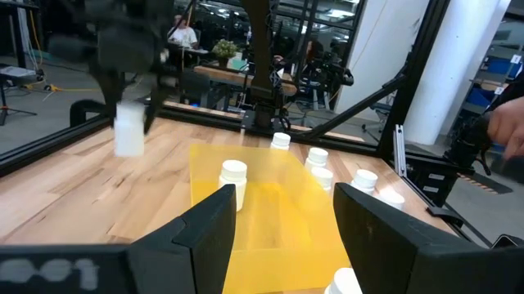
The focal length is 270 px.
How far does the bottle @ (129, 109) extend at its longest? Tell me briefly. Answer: The longest visible dimension of the bottle @ (129, 109) is 2.9 inches.
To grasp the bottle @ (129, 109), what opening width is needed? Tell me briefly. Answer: From the image, the width of the bottle @ (129, 109) is estimated at 1.4 inches.
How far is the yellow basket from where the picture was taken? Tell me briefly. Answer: The z-distance from the camera to the yellow basket is 10.0 inches.
